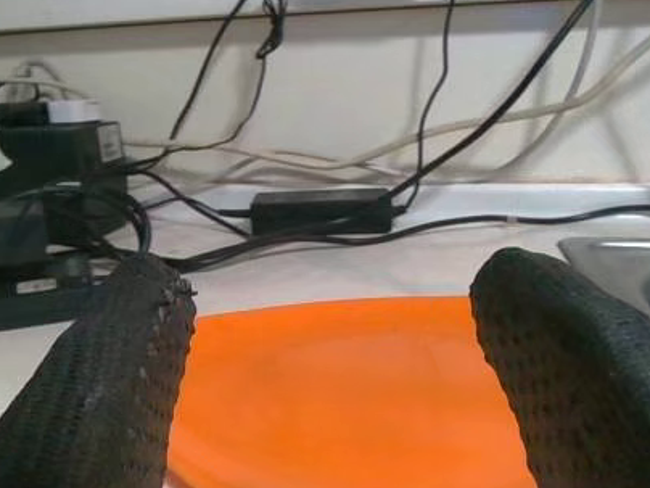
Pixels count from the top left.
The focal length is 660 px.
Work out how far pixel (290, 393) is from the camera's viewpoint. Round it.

About 12 in from the camera.

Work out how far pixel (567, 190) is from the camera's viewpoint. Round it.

About 25 in from the camera.

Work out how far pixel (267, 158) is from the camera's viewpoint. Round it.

About 26 in from the camera.

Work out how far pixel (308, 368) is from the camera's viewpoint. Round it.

About 13 in from the camera.

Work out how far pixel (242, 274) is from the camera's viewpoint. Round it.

About 20 in from the camera.

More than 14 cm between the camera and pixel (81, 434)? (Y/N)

N

